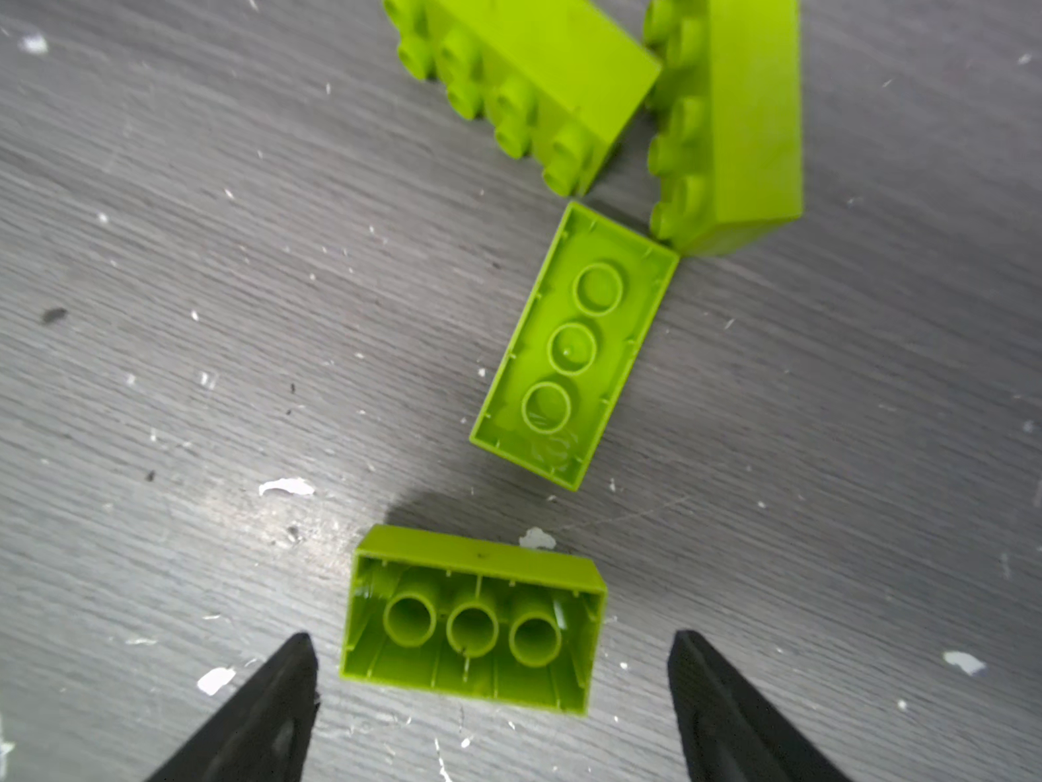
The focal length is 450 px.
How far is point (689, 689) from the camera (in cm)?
9.0
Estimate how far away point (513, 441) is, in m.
0.121
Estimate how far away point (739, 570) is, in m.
0.134
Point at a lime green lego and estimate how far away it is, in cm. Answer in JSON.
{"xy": [540, 64], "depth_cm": 9.5}
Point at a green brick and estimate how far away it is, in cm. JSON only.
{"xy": [606, 273], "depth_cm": 11.9}
